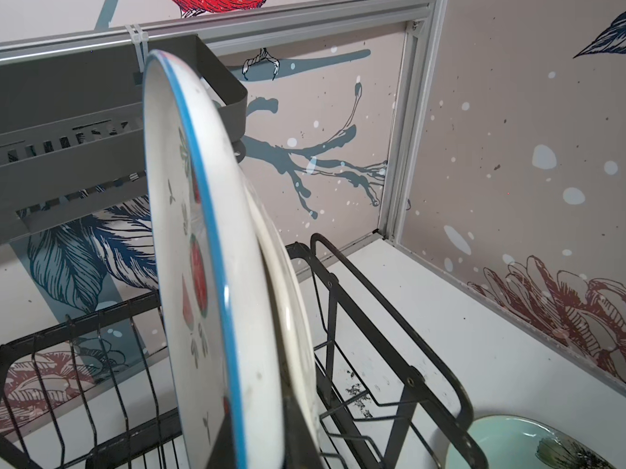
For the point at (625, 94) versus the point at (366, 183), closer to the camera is the point at (625, 94).
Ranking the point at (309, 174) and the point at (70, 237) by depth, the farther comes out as the point at (309, 174).
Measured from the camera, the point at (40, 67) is 23.2 centimeters away.
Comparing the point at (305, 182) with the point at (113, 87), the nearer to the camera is the point at (113, 87).
